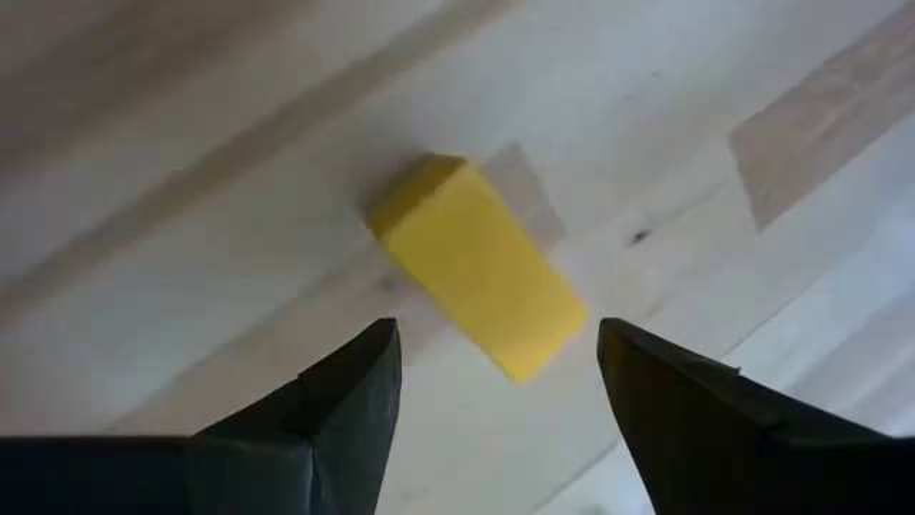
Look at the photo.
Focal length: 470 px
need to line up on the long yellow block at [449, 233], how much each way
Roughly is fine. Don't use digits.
one centimetre left; two centimetres up
